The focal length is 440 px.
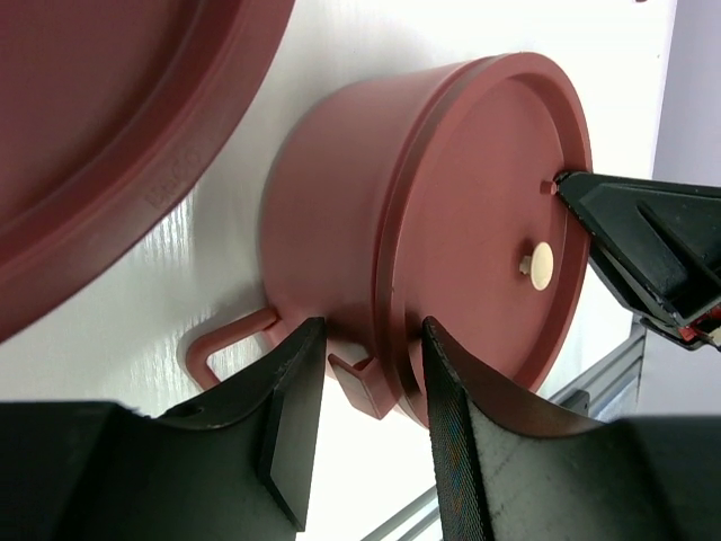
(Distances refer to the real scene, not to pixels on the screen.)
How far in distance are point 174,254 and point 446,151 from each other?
9.8 cm

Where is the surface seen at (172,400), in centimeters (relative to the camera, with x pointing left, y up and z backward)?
(6.9, -4.6, -15.7)

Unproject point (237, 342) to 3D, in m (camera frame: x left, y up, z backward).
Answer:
(0.049, -0.027, -0.166)

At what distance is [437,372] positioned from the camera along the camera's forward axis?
107mm

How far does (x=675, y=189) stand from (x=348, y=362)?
162mm

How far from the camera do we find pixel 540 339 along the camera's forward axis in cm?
22.5

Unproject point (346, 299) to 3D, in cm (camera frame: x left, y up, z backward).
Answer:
(0.6, -0.9, -13.5)

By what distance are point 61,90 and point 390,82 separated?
3.96 inches

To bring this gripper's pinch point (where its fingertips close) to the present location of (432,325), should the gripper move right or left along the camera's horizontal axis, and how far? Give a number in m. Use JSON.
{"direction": "right", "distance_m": 0.019}

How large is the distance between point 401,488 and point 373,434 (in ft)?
0.17

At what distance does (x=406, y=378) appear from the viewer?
0.14 m

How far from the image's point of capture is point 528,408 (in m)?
0.07

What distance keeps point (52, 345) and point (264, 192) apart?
0.09 meters

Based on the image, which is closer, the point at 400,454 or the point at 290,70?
the point at 290,70

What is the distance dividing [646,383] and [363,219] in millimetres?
629

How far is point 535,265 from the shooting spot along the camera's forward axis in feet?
0.64

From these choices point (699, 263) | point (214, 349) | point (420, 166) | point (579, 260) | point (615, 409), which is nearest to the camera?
point (420, 166)

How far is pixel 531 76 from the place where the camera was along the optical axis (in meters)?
0.16

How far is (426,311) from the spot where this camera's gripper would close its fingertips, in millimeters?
21

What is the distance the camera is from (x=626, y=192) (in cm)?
19.6

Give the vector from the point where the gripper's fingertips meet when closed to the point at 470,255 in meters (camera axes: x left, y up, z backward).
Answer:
(-0.039, 0.025, -0.020)

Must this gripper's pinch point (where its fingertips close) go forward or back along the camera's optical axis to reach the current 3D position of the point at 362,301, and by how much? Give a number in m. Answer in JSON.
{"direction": "back", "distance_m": 0.020}

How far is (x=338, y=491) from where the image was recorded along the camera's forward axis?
0.23 meters

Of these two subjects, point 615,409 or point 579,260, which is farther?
point 615,409

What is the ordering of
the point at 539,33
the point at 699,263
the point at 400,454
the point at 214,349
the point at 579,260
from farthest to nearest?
the point at 539,33
the point at 400,454
the point at 579,260
the point at 699,263
the point at 214,349

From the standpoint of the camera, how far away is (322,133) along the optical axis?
15.3 centimetres

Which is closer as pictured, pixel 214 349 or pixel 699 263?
pixel 214 349
